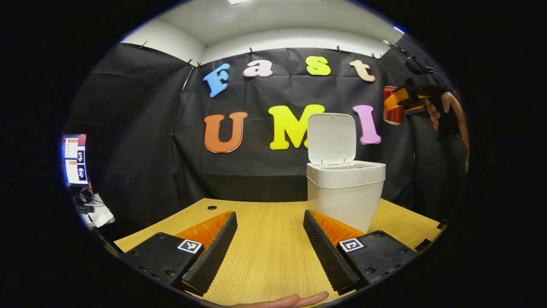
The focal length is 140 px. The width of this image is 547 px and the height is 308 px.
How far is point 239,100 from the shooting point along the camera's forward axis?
78.9 cm

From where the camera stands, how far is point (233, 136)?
2.536 ft

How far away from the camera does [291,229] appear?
0.41m

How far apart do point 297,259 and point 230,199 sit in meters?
0.59

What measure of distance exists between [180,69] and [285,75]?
32.48 inches

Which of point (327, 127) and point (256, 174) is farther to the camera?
point (256, 174)

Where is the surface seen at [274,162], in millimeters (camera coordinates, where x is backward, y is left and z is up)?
(-741, -15, -31)

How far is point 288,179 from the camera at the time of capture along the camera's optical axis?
728 mm

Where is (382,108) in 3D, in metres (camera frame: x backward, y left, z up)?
(-0.654, -0.771, 0.383)

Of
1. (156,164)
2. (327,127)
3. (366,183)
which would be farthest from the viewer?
(156,164)

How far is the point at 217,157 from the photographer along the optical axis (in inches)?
29.86

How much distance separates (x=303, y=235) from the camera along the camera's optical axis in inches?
14.37

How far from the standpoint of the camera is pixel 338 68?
0.72 metres

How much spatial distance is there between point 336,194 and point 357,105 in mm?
756

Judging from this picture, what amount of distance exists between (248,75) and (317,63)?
51.4 cm

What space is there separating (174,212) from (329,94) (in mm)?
1339

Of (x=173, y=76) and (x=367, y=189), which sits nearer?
(x=367, y=189)

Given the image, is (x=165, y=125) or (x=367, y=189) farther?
(x=165, y=125)

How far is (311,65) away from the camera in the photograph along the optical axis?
2.430ft

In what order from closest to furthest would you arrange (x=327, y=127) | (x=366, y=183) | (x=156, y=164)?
(x=366, y=183)
(x=327, y=127)
(x=156, y=164)

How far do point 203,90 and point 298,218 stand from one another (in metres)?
1.06

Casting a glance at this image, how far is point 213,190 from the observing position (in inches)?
29.43

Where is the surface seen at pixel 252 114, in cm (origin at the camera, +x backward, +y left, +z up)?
(-78.0, 11.4, 29.2)
